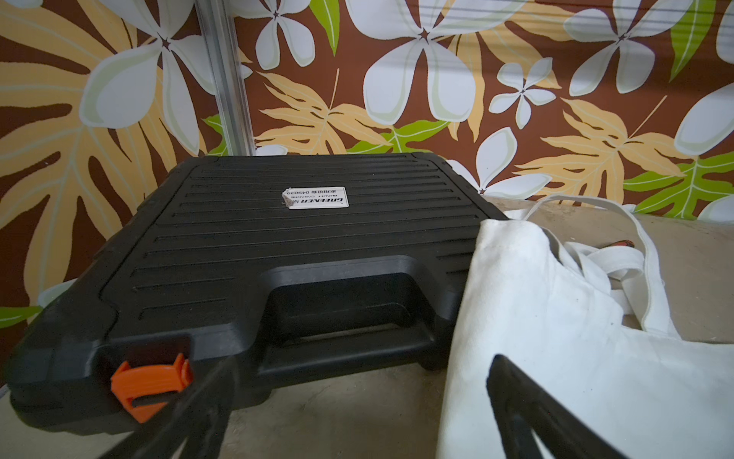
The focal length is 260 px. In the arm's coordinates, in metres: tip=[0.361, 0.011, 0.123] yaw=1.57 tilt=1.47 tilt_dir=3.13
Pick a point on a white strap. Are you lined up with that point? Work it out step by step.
White strap: pixel (640, 279)
Going straight down, the gripper lands at: (360, 418)
Offset right in the image ≈ 0.288 m
Offset up in the image ≈ 0.138 m
Image right, in the arm's axes = (cos(yaw), sin(yaw)) = (cos(1.57), sin(1.57)) = (0.001, 1.000)
Image up, in the arm's axes = (-sin(yaw), cos(yaw)) = (-1.000, 0.001)
Move = offset right · image right + offset up · image up = 0.288 · (0.001, 1.000) + 0.138 · (-1.000, 0.001) = (-0.138, 0.288) m
Target = tip + move = (0.361, 0.011) + (-0.138, 0.288) = (0.223, 0.299) m
Distance to move = √((-0.138)² + 0.288²) = 0.319 m
Lined up (within 0.02 m)? 0.319 ≥ 0.02, so no
